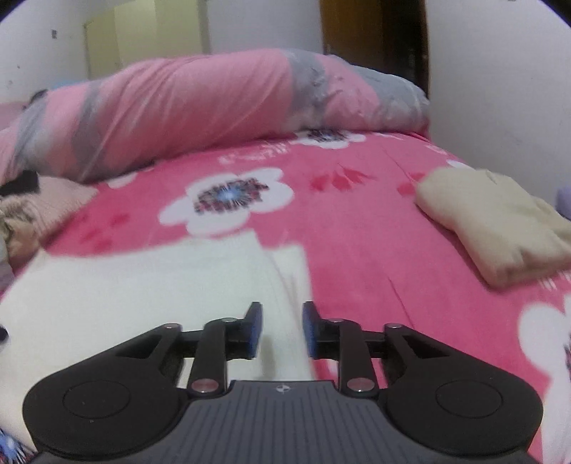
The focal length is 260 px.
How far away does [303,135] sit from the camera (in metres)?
0.777

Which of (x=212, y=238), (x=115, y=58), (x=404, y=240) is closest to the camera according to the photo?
(x=404, y=240)

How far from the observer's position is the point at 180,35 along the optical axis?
1.496m

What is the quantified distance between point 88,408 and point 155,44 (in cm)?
236.8

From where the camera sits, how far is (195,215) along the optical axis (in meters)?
0.440

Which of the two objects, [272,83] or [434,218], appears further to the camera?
[272,83]

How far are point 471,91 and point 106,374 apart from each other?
177.8 centimetres

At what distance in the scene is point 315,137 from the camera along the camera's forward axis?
763 millimetres

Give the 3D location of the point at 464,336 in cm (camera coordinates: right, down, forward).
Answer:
(16.3, 8.2, 19.2)

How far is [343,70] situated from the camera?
0.751 metres

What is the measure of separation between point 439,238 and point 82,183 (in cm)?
92.5

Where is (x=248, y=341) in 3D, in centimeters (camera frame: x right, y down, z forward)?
(-1.3, 3.4, 9.0)

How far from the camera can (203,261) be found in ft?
0.875

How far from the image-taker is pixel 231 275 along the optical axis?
0.749ft

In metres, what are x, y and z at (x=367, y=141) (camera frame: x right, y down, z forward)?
(0.243, -0.305, 0.715)

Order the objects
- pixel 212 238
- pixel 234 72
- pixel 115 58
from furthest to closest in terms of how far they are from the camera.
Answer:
1. pixel 115 58
2. pixel 234 72
3. pixel 212 238

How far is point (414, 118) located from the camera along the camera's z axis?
2.510 ft

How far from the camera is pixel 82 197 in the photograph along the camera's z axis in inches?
22.60

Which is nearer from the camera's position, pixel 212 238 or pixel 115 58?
pixel 212 238

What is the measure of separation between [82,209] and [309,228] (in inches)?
23.17

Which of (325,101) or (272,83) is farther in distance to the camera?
(325,101)

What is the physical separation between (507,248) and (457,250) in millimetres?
85

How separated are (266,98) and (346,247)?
520mm
